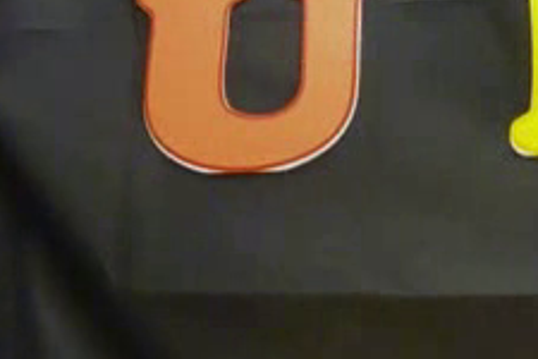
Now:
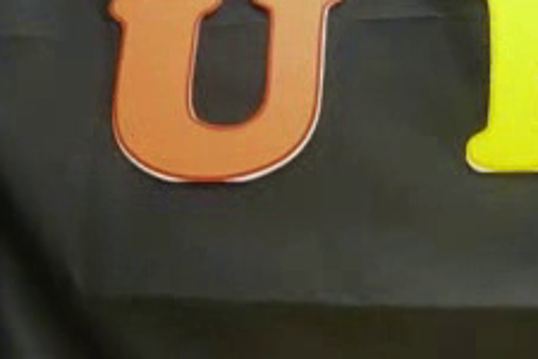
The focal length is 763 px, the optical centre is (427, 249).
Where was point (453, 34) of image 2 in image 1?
[491, 16]
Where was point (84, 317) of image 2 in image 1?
[120, 315]
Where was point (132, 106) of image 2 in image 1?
[163, 97]
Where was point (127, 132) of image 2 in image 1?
[159, 124]
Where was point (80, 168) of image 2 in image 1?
[111, 162]
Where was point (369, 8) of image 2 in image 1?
out of view
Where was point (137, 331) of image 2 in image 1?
[175, 328]
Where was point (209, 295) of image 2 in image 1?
[249, 288]
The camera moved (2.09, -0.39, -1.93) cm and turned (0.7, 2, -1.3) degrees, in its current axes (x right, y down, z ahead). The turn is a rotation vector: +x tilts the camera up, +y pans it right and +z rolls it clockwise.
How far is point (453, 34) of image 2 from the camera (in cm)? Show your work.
In image 1: (491, 16)
Lens distortion: too large to triangulate
Estimated depth ≈ 83.8 cm
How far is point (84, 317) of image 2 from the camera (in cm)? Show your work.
In image 1: (120, 315)
Lens distortion: too large to triangulate
Estimated depth ≈ 81.9 cm
